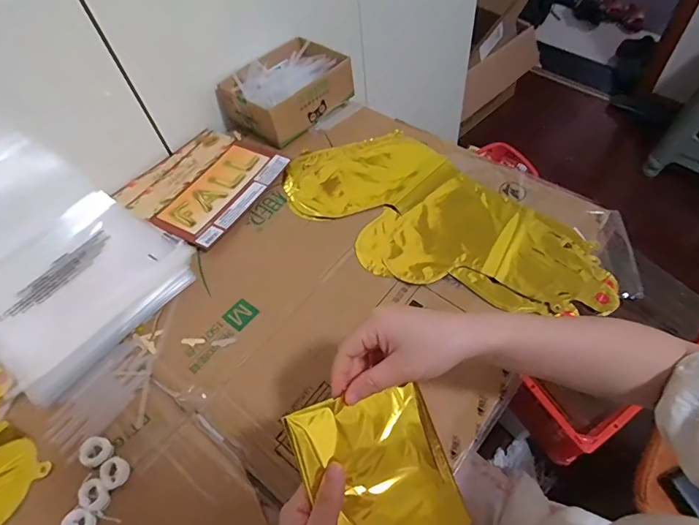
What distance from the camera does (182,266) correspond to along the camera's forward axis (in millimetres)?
557

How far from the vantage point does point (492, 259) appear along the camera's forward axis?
52.8cm

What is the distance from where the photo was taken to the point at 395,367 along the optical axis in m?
0.314

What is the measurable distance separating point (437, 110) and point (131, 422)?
1.348m

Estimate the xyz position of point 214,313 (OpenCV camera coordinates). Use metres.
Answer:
(-0.161, 0.061, 0.523)

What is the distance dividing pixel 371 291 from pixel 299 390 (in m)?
0.142

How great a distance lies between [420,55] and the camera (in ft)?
4.469

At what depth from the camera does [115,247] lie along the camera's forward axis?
1.869ft

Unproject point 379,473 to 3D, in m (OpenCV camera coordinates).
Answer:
(0.024, 0.165, 0.330)

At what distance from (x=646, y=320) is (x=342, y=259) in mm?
583

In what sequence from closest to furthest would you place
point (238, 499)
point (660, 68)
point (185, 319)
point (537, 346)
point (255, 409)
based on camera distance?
point (537, 346)
point (238, 499)
point (255, 409)
point (185, 319)
point (660, 68)

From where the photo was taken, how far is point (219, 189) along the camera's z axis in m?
0.634

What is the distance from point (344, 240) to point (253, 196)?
15.5 cm

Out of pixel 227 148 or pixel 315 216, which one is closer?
pixel 315 216

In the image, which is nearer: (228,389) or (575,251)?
(228,389)

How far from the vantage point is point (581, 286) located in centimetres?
49.5

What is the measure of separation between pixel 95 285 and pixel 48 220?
13.8 cm

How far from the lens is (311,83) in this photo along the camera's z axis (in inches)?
26.33

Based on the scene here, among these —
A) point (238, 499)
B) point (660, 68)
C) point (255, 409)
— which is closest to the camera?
point (238, 499)

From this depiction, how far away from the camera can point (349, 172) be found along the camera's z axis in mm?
637

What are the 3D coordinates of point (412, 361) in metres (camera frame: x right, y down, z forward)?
(0.048, 0.074, 0.313)

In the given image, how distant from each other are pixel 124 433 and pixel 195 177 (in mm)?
368
